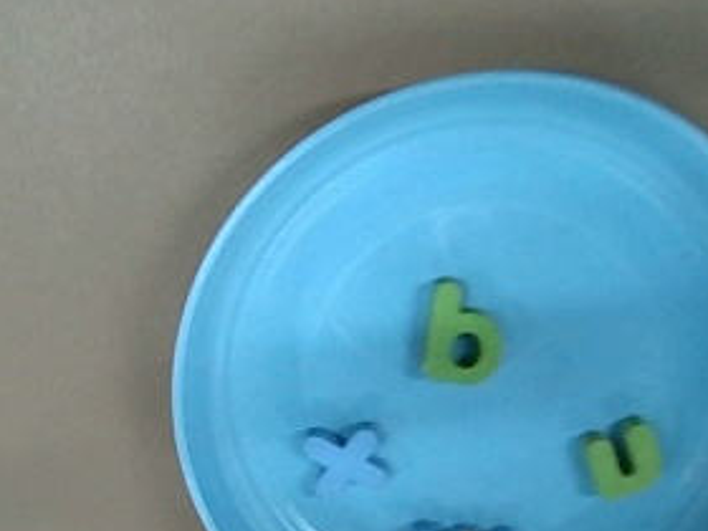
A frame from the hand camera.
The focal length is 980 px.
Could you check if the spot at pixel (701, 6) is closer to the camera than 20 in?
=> Yes
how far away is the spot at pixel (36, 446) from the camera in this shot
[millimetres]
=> 326
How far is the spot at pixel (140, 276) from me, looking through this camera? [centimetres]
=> 31.6
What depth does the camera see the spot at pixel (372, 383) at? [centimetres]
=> 32.1
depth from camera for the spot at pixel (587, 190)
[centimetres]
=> 30.9
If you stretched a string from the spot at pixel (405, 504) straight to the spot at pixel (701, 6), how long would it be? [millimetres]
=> 184
